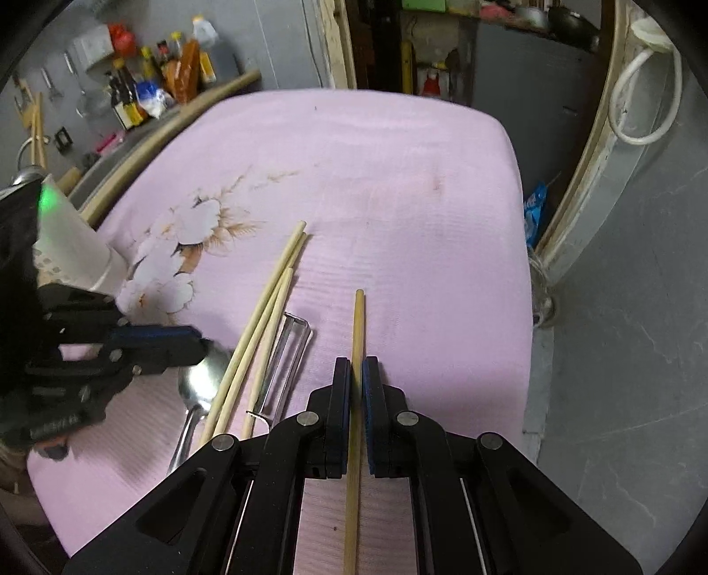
In camera coordinates, the steel spoon @ [202, 381] has a depth of 136 millimeters.
The range from the camera to the darker chopstick @ [357, 319] is 137 millimeters.
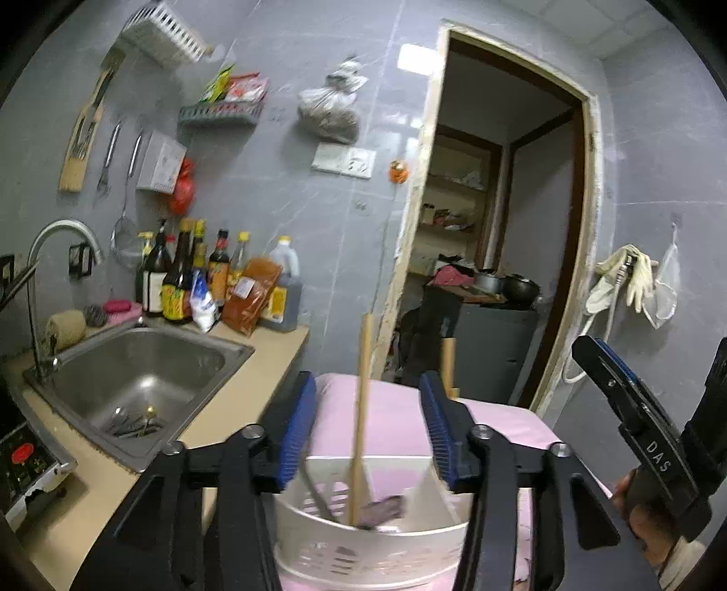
In camera coordinates, the white holder @ [364, 541] has a depth of 124 millimeters.
The range from the camera to the wooden chopstick @ [359, 418] is 200 millimeters.
